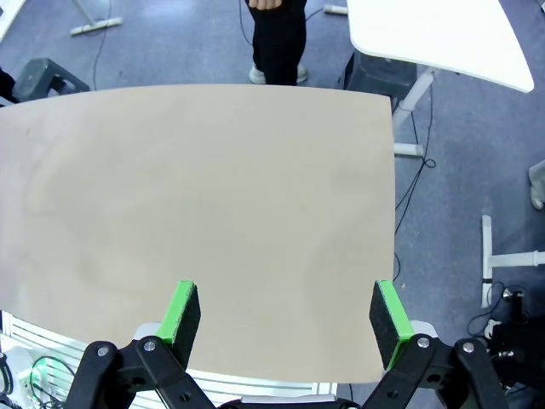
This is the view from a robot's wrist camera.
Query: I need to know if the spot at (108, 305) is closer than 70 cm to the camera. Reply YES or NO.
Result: YES
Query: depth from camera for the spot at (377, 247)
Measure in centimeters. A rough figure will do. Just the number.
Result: 56
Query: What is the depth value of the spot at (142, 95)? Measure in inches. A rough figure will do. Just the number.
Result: 25
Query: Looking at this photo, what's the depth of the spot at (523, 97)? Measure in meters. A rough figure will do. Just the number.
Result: 1.58
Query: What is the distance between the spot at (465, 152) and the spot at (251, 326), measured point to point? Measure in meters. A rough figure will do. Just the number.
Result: 1.60
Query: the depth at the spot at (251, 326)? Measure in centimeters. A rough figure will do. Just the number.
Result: 55
